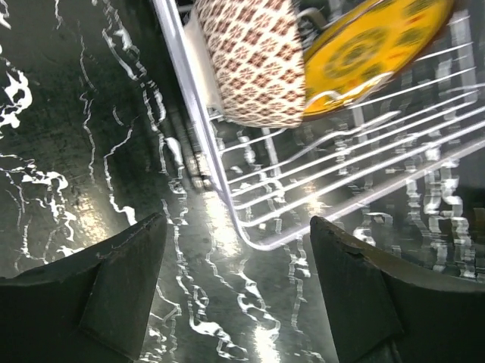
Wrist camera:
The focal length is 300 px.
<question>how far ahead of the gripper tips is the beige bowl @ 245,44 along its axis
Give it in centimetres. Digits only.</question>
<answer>7.7</answer>
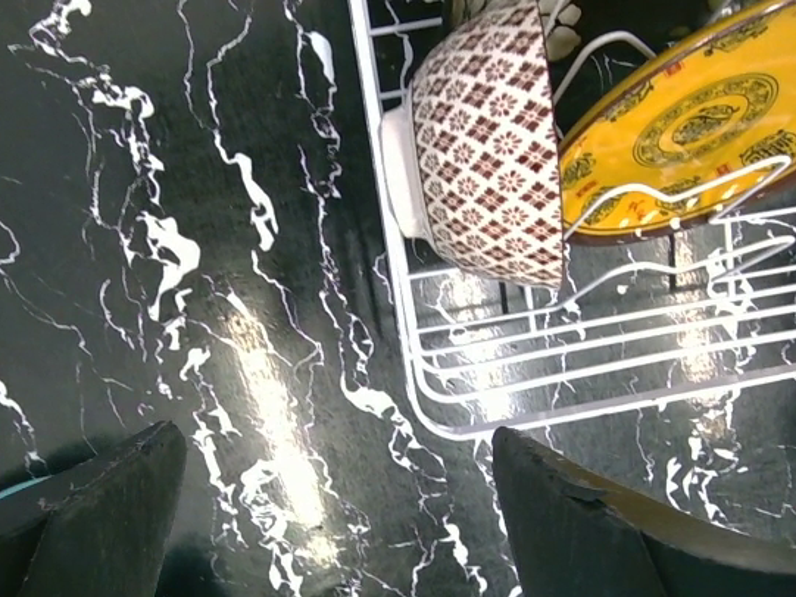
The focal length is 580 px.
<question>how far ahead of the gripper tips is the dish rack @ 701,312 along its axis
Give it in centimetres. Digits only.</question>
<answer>15.6</answer>
